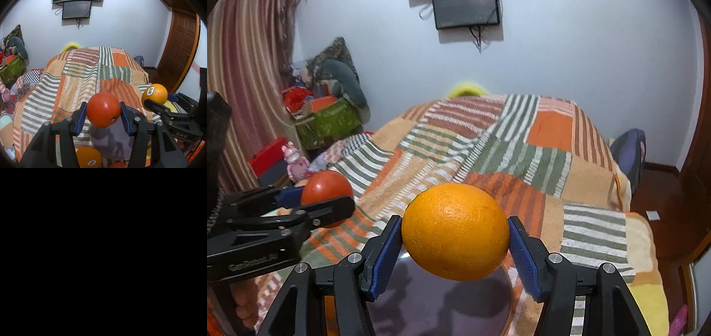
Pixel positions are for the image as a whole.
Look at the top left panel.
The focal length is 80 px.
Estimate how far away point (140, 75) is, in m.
0.492
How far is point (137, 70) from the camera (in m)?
0.507
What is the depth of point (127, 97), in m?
0.322
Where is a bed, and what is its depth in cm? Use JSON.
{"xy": [80, 80], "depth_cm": 37.4}
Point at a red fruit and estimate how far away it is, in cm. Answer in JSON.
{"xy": [103, 110], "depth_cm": 8.9}
